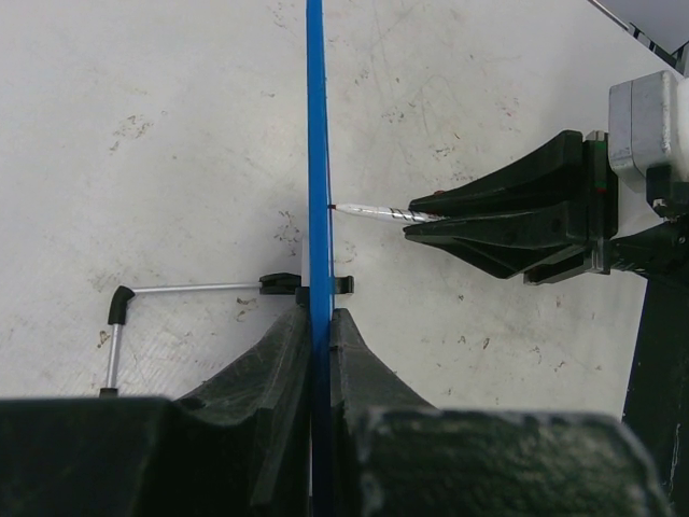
the surface at (146,256) vs the surface at (479,79) closest = surface at (146,256)
the surface at (486,30) z distance from camera (cm) = 52.6
Distance (the surface at (377,78), the surface at (404,49)) (cm) = 5.4
range to the surface at (377,78) (cm) = 44.9
